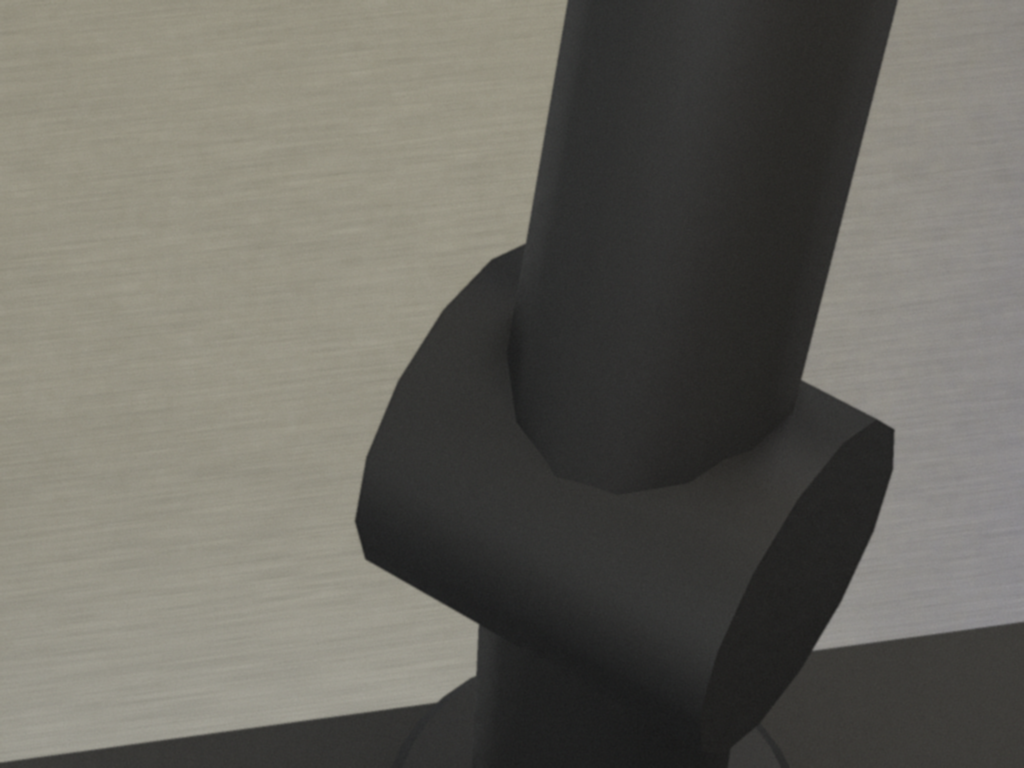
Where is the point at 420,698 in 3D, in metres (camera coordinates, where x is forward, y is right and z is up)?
(1.851, -0.053, -0.183)

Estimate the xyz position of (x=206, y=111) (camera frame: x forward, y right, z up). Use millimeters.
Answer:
(2160, -208, 185)

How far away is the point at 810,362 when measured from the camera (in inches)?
79.97

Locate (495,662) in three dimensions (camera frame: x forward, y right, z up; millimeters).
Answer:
(829, -4, -73)

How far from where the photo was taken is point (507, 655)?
820mm

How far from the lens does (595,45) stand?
0.690 m

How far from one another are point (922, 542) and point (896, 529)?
0.71 inches

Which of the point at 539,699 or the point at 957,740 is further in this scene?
the point at 957,740

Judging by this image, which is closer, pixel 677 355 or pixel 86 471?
pixel 677 355

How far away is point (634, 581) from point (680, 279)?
8.3cm

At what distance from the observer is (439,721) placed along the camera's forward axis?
0.935m

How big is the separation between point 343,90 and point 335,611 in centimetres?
44.3

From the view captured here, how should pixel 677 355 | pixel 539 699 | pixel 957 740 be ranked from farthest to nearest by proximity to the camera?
1. pixel 957 740
2. pixel 539 699
3. pixel 677 355

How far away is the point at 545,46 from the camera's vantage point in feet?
7.262

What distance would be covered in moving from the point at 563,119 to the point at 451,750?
0.899 feet

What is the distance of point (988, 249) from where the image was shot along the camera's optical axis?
2102mm

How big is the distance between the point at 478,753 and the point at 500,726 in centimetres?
3.4

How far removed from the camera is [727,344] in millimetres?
725

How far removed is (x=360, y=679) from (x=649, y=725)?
3.440 ft

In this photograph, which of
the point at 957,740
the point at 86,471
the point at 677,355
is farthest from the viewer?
the point at 86,471

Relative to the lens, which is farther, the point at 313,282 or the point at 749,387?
the point at 313,282

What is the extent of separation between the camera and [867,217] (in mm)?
2117

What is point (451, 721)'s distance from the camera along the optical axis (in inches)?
36.81
